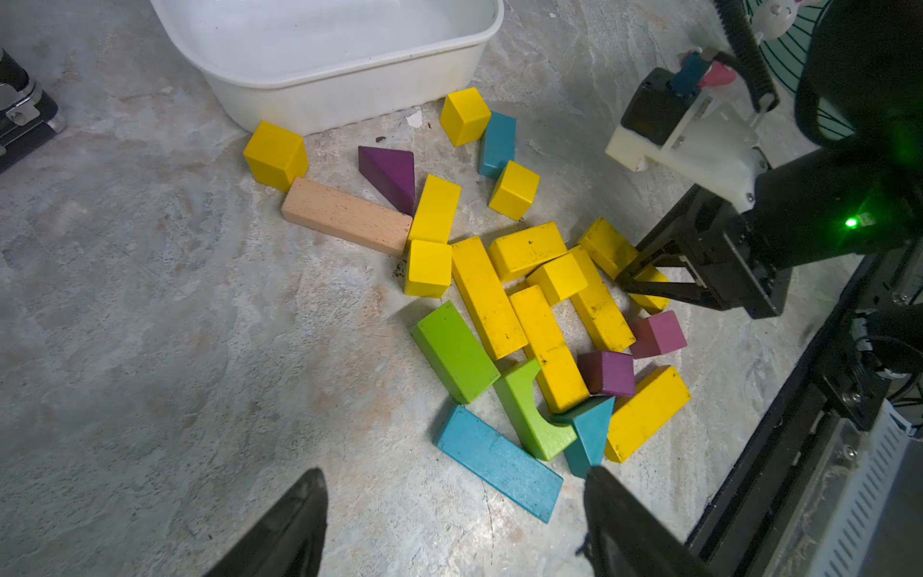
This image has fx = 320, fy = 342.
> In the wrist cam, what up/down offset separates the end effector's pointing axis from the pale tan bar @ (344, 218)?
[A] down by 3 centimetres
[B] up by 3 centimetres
[B]
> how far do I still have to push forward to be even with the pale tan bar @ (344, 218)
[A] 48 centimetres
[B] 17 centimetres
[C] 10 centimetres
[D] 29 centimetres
[B]
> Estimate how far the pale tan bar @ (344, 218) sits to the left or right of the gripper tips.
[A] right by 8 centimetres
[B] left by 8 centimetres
[B]
